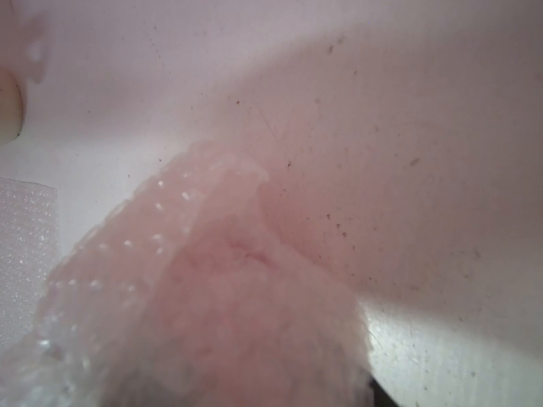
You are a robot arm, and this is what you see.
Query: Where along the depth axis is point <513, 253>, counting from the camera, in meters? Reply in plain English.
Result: The distance between the lens and point <513, 253> is 0.100 meters.
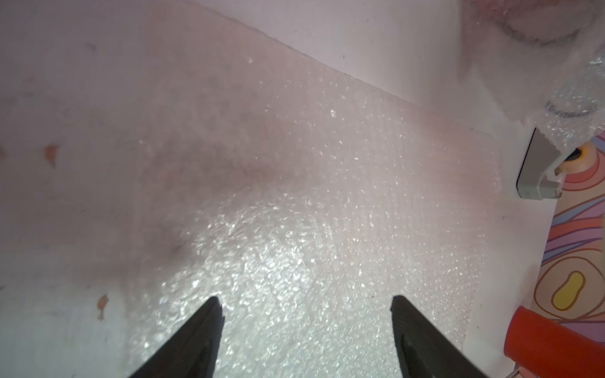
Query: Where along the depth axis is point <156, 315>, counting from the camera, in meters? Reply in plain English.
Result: The distance between the lens and point <156, 315> is 0.110 meters.
